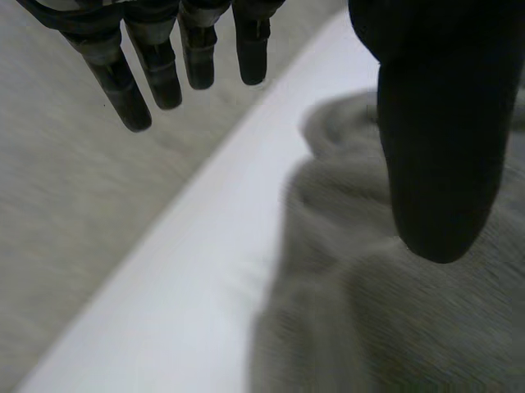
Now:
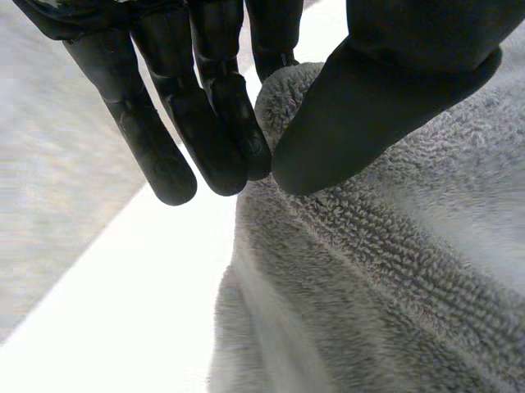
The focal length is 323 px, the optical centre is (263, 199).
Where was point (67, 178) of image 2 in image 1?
[115, 185]
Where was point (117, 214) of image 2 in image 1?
[158, 218]
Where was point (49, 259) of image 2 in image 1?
[100, 258]
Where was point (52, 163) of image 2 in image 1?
[103, 172]
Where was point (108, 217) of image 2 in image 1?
[150, 221]
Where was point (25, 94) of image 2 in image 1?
[81, 112]
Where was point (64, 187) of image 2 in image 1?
[112, 194]
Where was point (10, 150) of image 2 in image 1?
[68, 162]
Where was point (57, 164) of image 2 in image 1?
[106, 174]
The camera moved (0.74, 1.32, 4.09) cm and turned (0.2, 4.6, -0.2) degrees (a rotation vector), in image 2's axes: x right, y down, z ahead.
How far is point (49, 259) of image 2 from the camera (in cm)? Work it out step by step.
Match in image 1: (100, 258)
Lens distortion: small
With the camera's turn undone = (100, 258) rotated by (-0.2, -4.6, 0.2) degrees = (66, 261)
Disparity in x = 66 − 49 = 17 px
Pixels from centre = 66 − 263 = -197 px
Depth = (focal length × move right − pixels from centre × move ahead) / disparity = (323 × 0.74 − (-197) × 4.09) / 17 = (239.02 − (-805.73)) / 17 = 1044.75 / 17 = 61.5 cm
